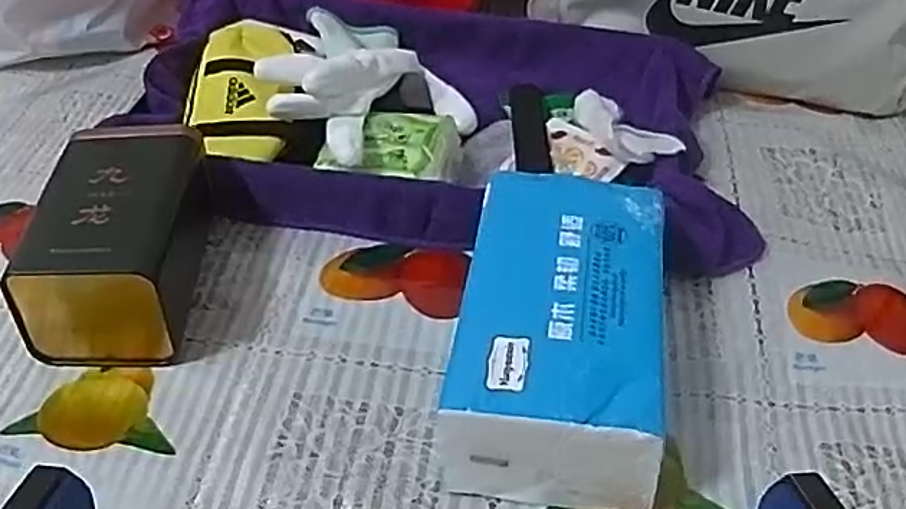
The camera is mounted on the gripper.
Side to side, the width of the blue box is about 3.3 in.
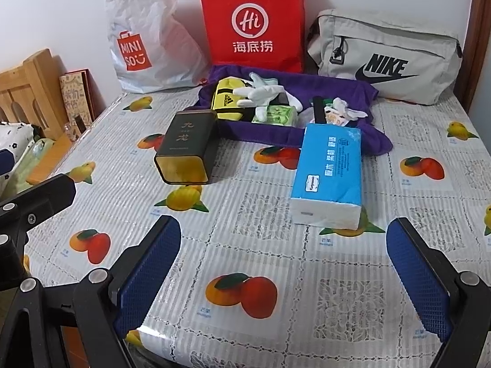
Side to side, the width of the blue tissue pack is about 3.3 in.
